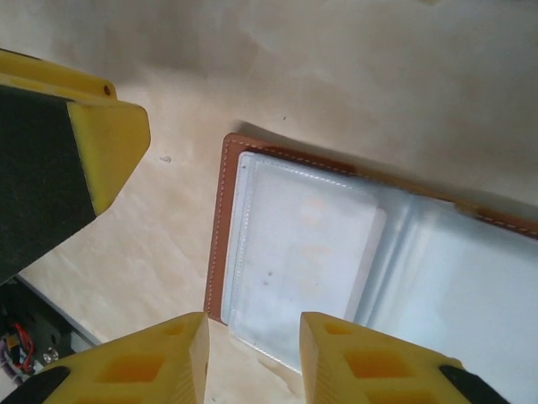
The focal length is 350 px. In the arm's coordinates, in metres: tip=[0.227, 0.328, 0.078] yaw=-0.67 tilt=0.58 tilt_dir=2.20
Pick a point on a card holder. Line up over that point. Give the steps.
Card holder: pixel (323, 237)
Spot straight below the gripper: (331, 248)
Error right in the image ≈ -0.004 m
Error up in the image ≈ 0.005 m
Image right, in the arm's axes = (cos(yaw), sin(yaw)) = (cos(-0.67), sin(-0.67)) = (0.784, -0.621)
Image up, in the arm's axes = (-sin(yaw), cos(yaw)) = (0.621, 0.784)
Move = error right × image right + error up × image up = -0.004 × (0.784, -0.621) + 0.005 × (0.621, 0.784) = (0.000, 0.006) m
New position = tip + move = (0.227, 0.328) + (0.000, 0.006) = (0.227, 0.334) m
Length of the move = √(0.000² + 0.006²) = 0.006 m
Lined up already (within 0.02 m)? 0.006 < 0.02, so yes
